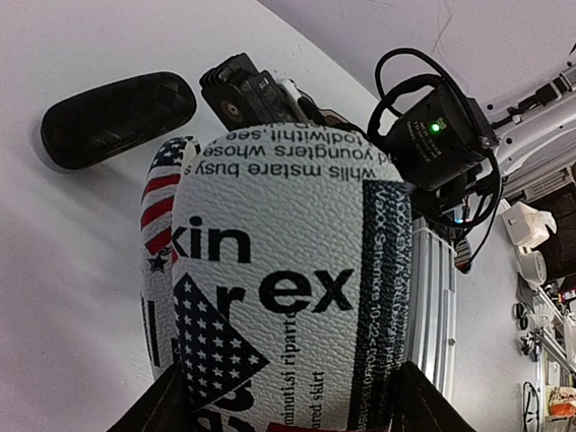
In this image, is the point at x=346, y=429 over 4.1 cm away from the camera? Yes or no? yes
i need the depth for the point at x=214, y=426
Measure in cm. Estimated at 7.9 cm.
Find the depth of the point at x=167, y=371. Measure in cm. Somewhere near 8.4 cm.
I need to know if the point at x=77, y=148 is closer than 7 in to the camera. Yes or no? no
